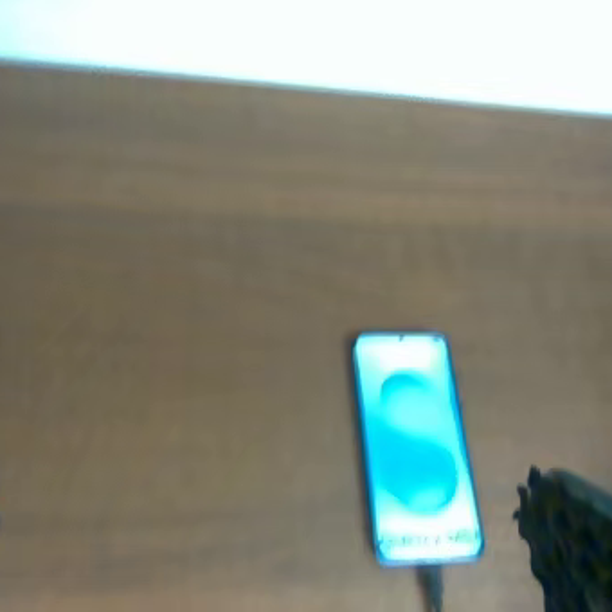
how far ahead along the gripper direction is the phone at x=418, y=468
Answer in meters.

0.242m

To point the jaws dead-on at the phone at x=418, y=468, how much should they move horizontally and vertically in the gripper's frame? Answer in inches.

right 4.2in, down 8.7in

